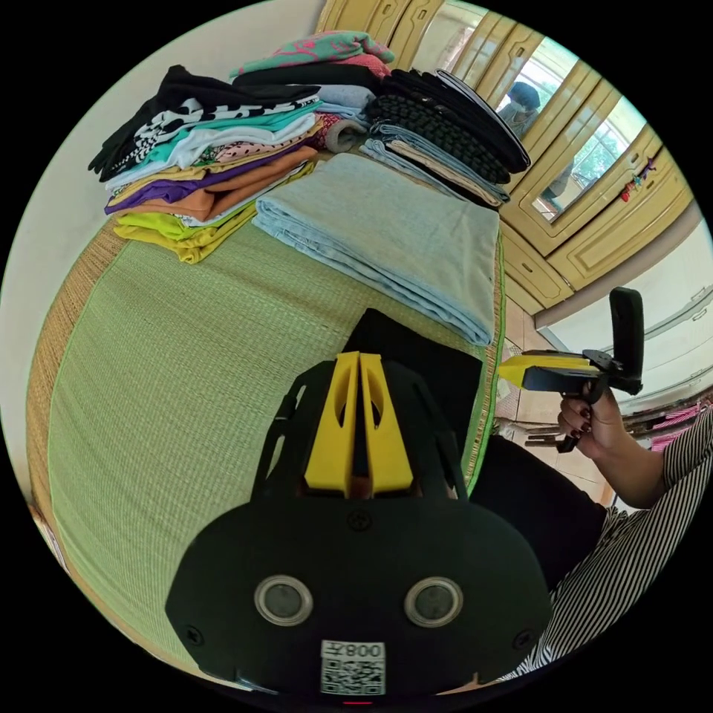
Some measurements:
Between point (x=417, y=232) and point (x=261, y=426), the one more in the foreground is point (x=261, y=426).
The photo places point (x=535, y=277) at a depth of 114.7 centimeters.
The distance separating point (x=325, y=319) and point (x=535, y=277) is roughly 171.1 centimeters.
